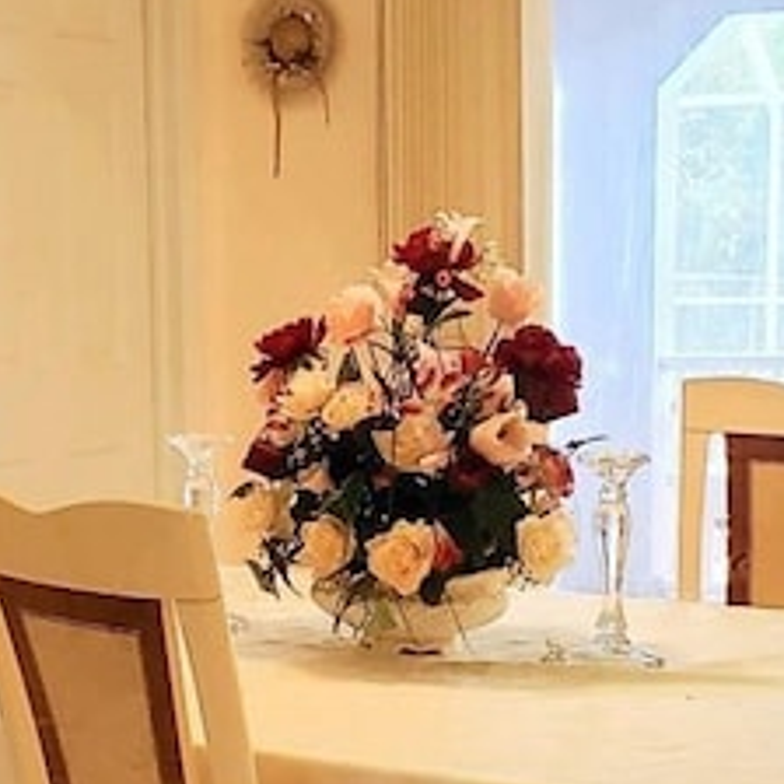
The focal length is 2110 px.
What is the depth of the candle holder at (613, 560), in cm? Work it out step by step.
Edge pixels: (617, 448), (604, 663)
Real span ≈ 26.2 cm
Span in the image = √((617 - 604)² + (663 - 448)²) = 215 px
Depth = focal length · real span / span in the image = 2110 · 26.2 / 215 = 257.1 cm
